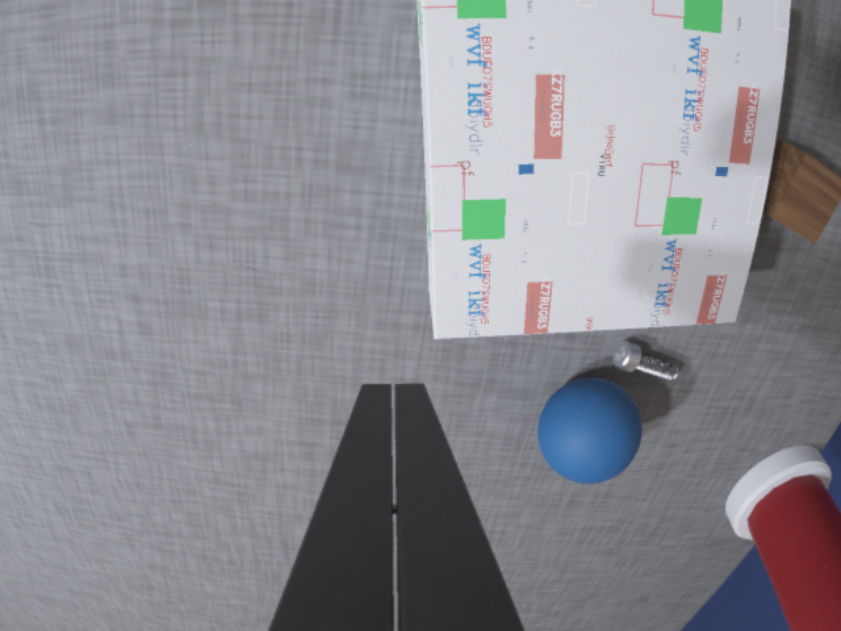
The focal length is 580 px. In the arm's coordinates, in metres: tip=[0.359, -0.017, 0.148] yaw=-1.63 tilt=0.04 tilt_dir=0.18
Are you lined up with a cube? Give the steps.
Cube: pixel (802, 191)
Going straight down, the gripper lands at: (393, 174)
Offset right in the image ≈ 0.185 m
Offset up in the image ≈ 0.012 m (measured parallel to the ground, though from here the point appears below the landing spot)
Image right, in the arm's axes = (cos(yaw), sin(yaw)) = (cos(-1.63), sin(-1.63)) = (-0.059, -0.998)
Image up, in the arm's axes = (-sin(yaw), cos(yaw)) = (0.998, -0.059)
Move = offset right × image right + offset up × image up = 0.185 × (-0.059, -0.998) + 0.012 × (0.998, -0.059) = (0.001, -0.185) m
Goal = tip + move = (0.359, -0.017) + (0.001, -0.185) = (0.360, -0.202) m
Distance to move = √(0.001² + (-0.185)²) = 0.185 m
Lined up (within 0.02 m)? 0.185 ≥ 0.02, so no
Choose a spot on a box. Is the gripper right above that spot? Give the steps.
Box: pixel (595, 159)
Going straight down, the gripper lands at: (393, 174)
Offset right in the image ≈ 0.076 m
Offset up in the image ≈ 0.021 m
Image right, in the arm's axes = (cos(yaw), sin(yaw)) = (cos(-1.63), sin(-1.63)) = (-0.059, -0.998)
Image up, in the arm's axes = (-sin(yaw), cos(yaw)) = (0.998, -0.059)
Move = offset right × image right + offset up × image up = 0.076 × (-0.059, -0.998) + 0.021 × (0.998, -0.059) = (0.016, -0.077) m
Goal = tip + move = (0.359, -0.017) + (0.016, -0.077) = (0.375, -0.094) m
Distance to move = √(0.016² + (-0.077)²) = 0.079 m
Lined up (within 0.02 m)? 0.079 ≥ 0.02, so no
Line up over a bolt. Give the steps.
Bolt: pixel (645, 362)
Going straight down, the gripper lands at: (393, 174)
Offset right in the image ≈ 0.133 m
Offset up in the image ≈ -0.096 m
Image right, in the arm's axes = (cos(yaw), sin(yaw)) = (cos(-1.63), sin(-1.63)) = (-0.059, -0.998)
Image up, in the arm's axes = (-sin(yaw), cos(yaw)) = (0.998, -0.059)
Move = offset right × image right + offset up × image up = 0.133 × (-0.059, -0.998) + (-0.096) × (0.998, -0.059) = (-0.104, -0.127) m
Goal = tip + move = (0.359, -0.017) + (-0.104, -0.127) = (0.255, -0.144) m
Distance to move = √((-0.104)² + (-0.127)²) = 0.164 m
Already lined up (within 0.02 m)? 0.164 ≥ 0.02, so no
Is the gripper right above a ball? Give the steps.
Ball: pixel (589, 430)
Going straight down, the gripper lands at: (393, 174)
Offset right in the image ≈ 0.094 m
Offset up in the image ≈ -0.110 m
Image right, in the arm's axes = (cos(yaw), sin(yaw)) = (cos(-1.63), sin(-1.63)) = (-0.059, -0.998)
Image up, in the arm's axes = (-sin(yaw), cos(yaw)) = (0.998, -0.059)
Move = offset right × image right + offset up × image up = 0.094 × (-0.059, -0.998) + (-0.110) × (0.998, -0.059) = (-0.115, -0.087) m
Goal = tip + move = (0.359, -0.017) + (-0.115, -0.087) = (0.244, -0.104) m
Distance to move = √((-0.115)² + (-0.087)²) = 0.144 m
Lined up (within 0.02 m)? 0.144 ≥ 0.02, so no
